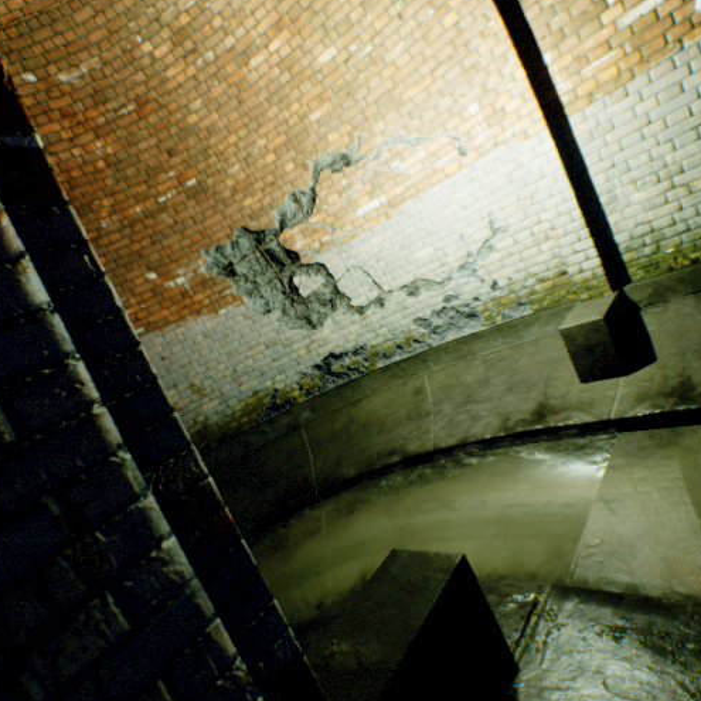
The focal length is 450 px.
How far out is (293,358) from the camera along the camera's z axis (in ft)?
19.2

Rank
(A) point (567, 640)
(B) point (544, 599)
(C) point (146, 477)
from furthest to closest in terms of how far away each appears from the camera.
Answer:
(B) point (544, 599) → (A) point (567, 640) → (C) point (146, 477)

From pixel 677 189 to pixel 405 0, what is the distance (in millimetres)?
2806

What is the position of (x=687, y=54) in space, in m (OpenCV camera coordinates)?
(2.46, -2.17, 3.59)

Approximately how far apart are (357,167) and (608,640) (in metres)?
4.68

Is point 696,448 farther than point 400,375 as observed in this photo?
No

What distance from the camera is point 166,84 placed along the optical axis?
451cm

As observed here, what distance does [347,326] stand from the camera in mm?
5722

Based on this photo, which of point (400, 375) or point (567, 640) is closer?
point (567, 640)

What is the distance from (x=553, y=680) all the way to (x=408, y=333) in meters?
4.11

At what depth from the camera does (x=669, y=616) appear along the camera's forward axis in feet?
5.94

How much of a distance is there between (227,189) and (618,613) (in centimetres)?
524

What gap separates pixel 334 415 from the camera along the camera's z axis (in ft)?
18.6

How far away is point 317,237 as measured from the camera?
5.51 meters

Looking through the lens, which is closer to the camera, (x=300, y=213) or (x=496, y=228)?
(x=496, y=228)

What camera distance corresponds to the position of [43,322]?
29.2 inches

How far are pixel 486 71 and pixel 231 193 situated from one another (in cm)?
295

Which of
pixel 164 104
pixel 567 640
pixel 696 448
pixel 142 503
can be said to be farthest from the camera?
pixel 164 104

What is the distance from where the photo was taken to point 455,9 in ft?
12.9

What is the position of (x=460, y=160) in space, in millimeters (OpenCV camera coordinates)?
(1091, -1897, 4704)

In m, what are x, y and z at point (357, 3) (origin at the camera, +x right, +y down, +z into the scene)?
(0.05, -3.11, 4.19)

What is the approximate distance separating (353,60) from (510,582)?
4.65m

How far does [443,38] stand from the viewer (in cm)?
426
